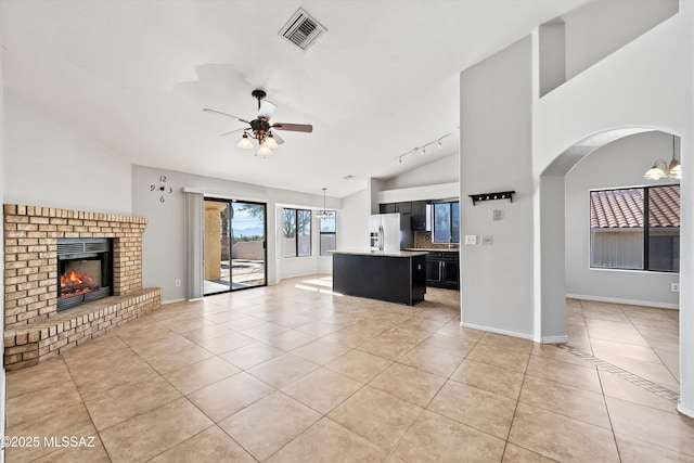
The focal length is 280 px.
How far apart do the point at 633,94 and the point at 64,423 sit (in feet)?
16.5

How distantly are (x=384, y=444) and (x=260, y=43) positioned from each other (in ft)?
11.4

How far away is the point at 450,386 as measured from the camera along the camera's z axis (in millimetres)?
2357

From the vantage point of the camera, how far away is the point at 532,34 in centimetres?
334

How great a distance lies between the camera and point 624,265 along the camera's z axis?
16.8 feet

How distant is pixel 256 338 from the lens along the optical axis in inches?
138

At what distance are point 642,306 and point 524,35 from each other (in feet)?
16.2

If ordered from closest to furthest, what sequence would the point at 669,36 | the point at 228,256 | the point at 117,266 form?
the point at 669,36, the point at 117,266, the point at 228,256

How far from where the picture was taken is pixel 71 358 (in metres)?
2.96

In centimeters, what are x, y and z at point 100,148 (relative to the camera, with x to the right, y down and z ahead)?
(-371, -126, 420)

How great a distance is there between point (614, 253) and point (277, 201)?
7404 mm

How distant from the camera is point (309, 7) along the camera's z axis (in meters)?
2.46

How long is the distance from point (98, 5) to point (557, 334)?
214 inches

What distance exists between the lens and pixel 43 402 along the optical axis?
7.16 ft

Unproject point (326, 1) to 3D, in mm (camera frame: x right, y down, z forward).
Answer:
(-176, -2014, 2443)

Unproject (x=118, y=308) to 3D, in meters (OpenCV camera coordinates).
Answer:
(-3.26, 1.10, 3.98)

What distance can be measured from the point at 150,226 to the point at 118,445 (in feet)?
14.2

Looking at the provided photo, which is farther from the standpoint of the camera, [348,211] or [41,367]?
[348,211]

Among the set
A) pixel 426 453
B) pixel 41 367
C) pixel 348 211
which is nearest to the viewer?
pixel 426 453

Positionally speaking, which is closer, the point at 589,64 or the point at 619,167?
the point at 589,64

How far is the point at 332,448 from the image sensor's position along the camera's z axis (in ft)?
5.55

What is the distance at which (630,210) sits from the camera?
5.10 metres

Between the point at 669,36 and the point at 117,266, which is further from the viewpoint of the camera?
the point at 117,266
